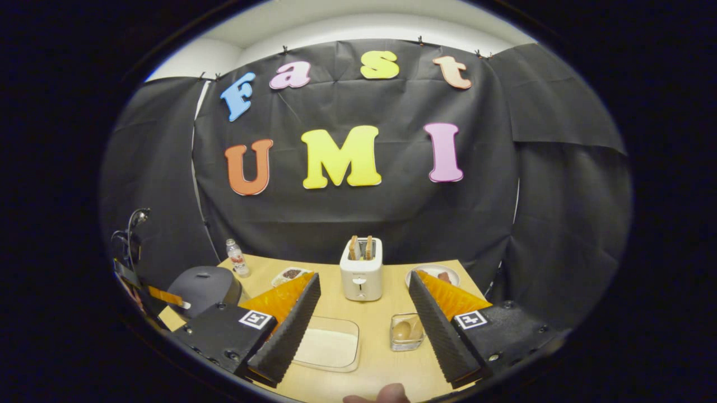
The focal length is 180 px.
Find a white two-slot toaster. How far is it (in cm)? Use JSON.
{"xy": [361, 271], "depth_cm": 47.9}
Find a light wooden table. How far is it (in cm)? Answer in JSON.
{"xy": [386, 313], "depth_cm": 45.4}
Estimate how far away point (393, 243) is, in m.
0.842
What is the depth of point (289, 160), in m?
0.789
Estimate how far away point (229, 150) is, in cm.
74.9
